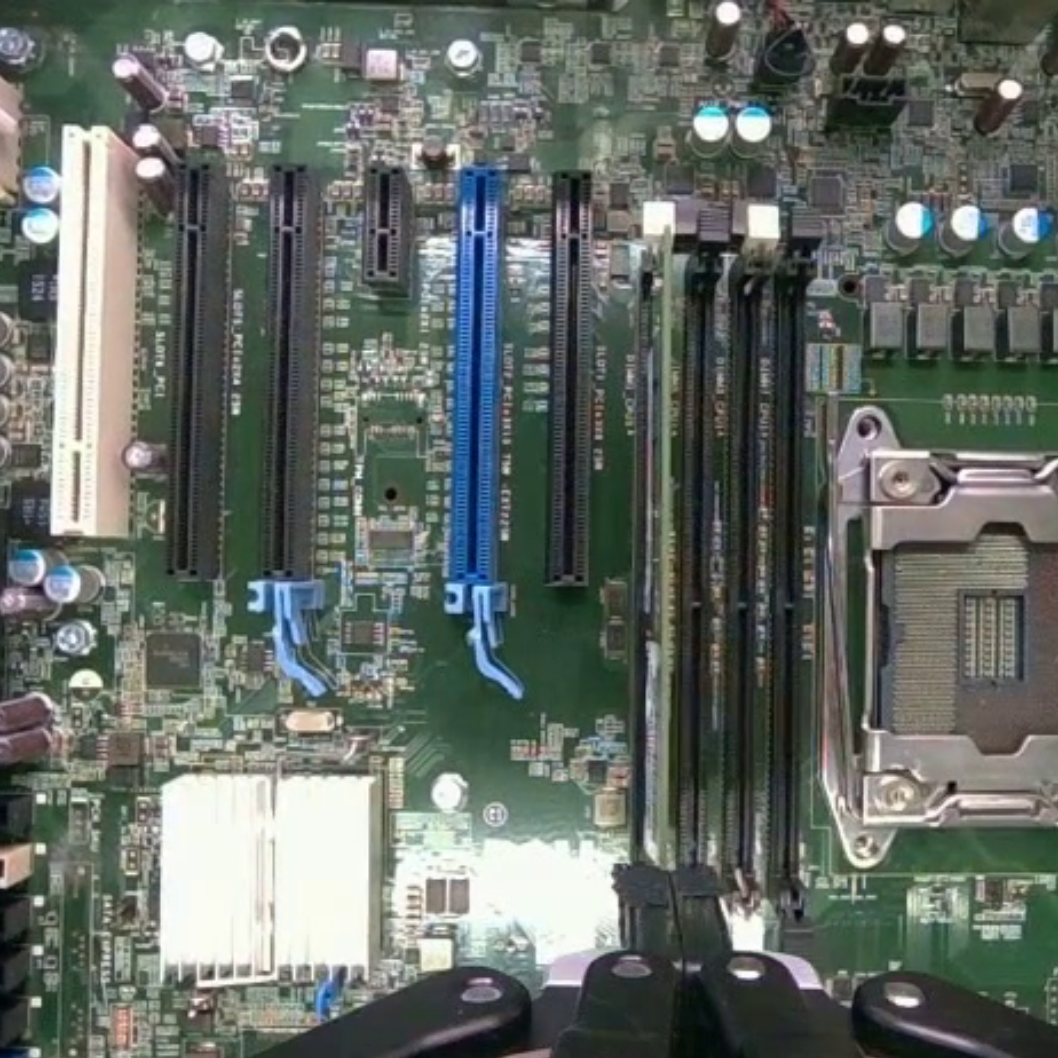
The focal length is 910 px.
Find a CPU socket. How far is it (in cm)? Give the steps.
Location: (997, 669)
Edges: (1000, 454), (1000, 825)
Size in pixels = 825 - 454 = 371 px
Physical size ≈ 8.3 cm
Depth = focal length · physical size / size in pixels = 910 · 8.3 / 371 = 20.4 cm
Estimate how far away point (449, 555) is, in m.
0.200
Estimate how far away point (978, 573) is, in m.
0.202
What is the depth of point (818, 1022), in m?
0.089
